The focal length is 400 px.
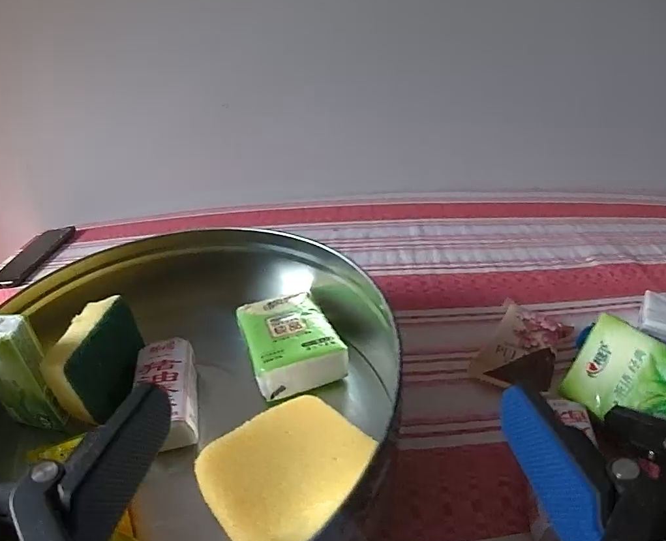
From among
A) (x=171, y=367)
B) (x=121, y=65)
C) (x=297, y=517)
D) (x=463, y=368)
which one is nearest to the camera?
(x=297, y=517)

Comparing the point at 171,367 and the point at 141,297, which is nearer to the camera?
the point at 171,367

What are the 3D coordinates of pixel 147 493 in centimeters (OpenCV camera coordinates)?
(-9.2, 11.0, 16.0)

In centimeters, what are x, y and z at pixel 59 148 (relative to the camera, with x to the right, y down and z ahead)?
(-40.5, -18.1, 47.1)

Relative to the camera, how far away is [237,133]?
18.64 inches

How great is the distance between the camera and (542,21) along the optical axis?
389 mm

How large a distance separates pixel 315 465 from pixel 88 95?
546 mm

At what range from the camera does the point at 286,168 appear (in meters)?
0.496

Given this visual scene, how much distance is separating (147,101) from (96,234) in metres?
0.194

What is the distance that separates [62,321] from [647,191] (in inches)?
29.98

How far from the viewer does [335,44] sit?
0.421 metres

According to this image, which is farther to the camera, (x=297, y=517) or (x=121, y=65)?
(x=121, y=65)

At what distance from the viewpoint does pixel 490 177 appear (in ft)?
1.631

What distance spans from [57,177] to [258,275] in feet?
1.489

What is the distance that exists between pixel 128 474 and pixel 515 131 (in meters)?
0.536

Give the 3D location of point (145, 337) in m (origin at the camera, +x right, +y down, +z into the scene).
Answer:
(-0.136, 0.048, 0.264)

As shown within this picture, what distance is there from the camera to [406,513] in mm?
150

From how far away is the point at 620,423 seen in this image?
13.8cm

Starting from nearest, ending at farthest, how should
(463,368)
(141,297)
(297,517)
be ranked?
(297,517) < (463,368) < (141,297)

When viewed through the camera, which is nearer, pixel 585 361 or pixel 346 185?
pixel 585 361

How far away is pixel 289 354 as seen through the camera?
0.205 meters

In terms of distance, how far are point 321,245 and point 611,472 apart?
0.629 ft

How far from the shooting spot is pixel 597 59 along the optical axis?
40.5 centimetres
